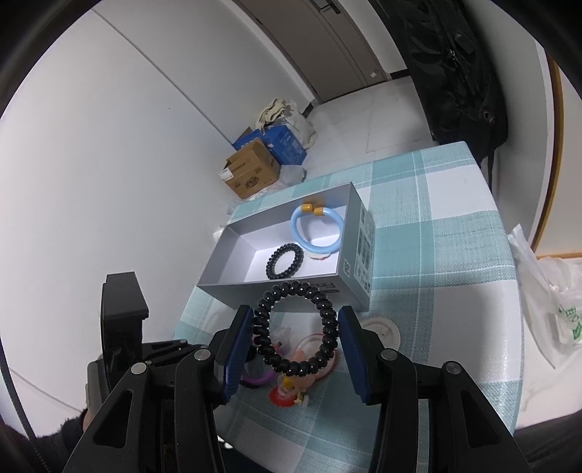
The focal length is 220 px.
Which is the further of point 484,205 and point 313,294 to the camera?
point 484,205

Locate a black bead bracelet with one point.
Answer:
[327, 320]

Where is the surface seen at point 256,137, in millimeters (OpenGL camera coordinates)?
(-240, 674, -1181)

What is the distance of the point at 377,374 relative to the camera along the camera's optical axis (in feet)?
0.22

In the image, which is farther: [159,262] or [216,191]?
[216,191]

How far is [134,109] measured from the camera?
2.449ft

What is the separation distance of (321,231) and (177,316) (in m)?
1.00

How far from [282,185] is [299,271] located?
3.153 ft

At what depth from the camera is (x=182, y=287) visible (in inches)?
39.68

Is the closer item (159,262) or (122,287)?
(122,287)

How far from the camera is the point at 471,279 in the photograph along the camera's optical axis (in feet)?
0.44

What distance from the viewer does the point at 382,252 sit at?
20.4cm

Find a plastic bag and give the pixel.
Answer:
(557, 309)

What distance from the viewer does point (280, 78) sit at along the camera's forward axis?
174.2 cm

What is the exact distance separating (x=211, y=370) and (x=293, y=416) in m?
0.13

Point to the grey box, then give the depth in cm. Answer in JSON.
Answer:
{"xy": [364, 247], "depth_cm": 18.6}

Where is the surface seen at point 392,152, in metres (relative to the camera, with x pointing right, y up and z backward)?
(0.472, 0.496, -0.960)

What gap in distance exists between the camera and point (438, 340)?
0.13 meters

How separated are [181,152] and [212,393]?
126.2 centimetres

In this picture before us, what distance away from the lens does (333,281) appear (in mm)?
146
